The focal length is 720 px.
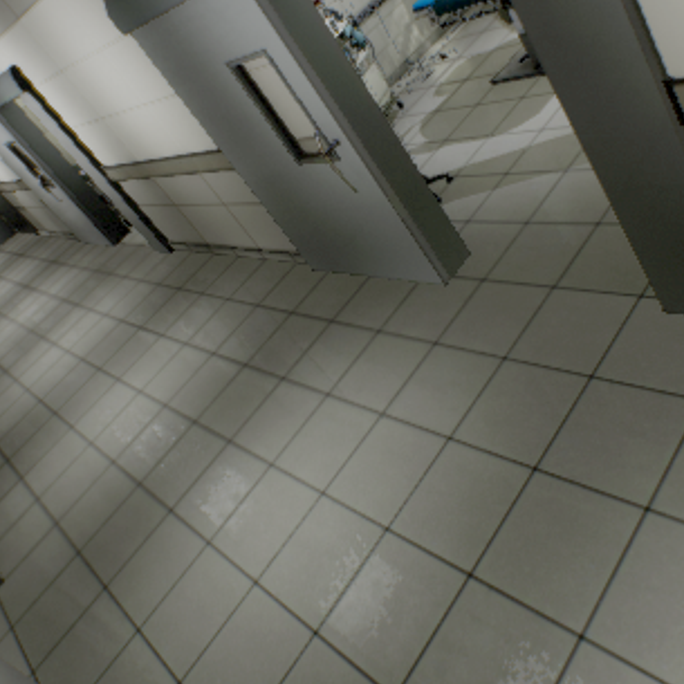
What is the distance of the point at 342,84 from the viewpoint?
12.0ft

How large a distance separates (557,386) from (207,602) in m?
1.94

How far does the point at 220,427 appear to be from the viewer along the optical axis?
4.65 m

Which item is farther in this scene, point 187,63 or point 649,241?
point 187,63

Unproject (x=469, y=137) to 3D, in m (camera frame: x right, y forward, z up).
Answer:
(1.03, 5.58, 1.66)

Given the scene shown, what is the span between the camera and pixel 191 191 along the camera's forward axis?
608 centimetres

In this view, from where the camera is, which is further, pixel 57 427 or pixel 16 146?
pixel 16 146

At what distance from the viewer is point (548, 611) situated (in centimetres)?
261

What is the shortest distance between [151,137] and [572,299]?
148 inches

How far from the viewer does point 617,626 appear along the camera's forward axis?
2.44m

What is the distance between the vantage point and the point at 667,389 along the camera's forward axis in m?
2.92

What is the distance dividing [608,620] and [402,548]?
93 centimetres

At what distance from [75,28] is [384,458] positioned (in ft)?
12.7

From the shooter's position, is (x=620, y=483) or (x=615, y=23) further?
(x=620, y=483)

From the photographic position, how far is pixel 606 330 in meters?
3.33

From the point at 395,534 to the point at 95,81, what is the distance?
14.3ft

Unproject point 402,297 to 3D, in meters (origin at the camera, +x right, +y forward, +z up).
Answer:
(0.38, 4.51, 0.31)

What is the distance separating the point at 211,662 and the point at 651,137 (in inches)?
111

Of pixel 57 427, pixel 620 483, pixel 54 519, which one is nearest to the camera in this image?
pixel 620 483

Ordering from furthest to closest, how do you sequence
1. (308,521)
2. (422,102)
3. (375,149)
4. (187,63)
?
(422,102) > (187,63) > (375,149) > (308,521)

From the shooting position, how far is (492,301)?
3962mm

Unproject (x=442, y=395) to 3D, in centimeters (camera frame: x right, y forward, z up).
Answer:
(51, 367, -24)

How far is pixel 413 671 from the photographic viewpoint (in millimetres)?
2757
